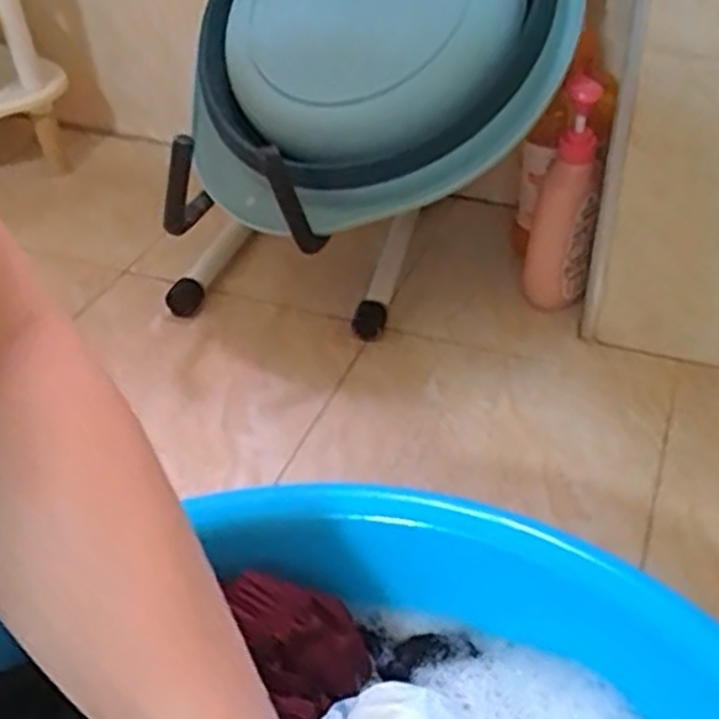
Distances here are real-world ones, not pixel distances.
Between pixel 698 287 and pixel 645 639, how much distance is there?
0.42m

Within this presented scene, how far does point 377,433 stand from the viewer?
2.315 feet

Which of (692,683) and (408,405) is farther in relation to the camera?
(408,405)

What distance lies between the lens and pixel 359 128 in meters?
0.72

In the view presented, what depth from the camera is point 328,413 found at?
73.4 centimetres

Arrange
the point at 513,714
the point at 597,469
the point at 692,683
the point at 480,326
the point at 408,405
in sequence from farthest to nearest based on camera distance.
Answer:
the point at 480,326
the point at 408,405
the point at 597,469
the point at 513,714
the point at 692,683

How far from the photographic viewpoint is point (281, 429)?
71.8 cm

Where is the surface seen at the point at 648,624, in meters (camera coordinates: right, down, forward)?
(0.139, 0.128, 0.374)

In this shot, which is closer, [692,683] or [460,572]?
[692,683]

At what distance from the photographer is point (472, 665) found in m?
0.42

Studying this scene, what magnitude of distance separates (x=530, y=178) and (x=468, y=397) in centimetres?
25.3

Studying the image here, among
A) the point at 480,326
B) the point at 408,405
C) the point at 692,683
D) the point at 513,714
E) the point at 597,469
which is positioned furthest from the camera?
the point at 480,326

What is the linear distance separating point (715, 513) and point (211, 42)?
2.014 feet

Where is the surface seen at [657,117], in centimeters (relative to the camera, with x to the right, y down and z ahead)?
(23.5, -19.1, 62.0)

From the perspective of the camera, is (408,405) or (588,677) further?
(408,405)

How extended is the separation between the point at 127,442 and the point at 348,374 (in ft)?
1.57

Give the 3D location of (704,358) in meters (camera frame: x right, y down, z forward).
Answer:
(0.326, -0.001, 0.734)

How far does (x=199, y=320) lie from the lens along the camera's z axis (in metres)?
0.84

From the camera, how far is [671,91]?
60.1 centimetres

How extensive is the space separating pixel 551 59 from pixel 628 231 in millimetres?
160

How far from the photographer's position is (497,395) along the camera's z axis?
724mm

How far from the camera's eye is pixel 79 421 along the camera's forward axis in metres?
0.29

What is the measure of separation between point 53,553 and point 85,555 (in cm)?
1.0
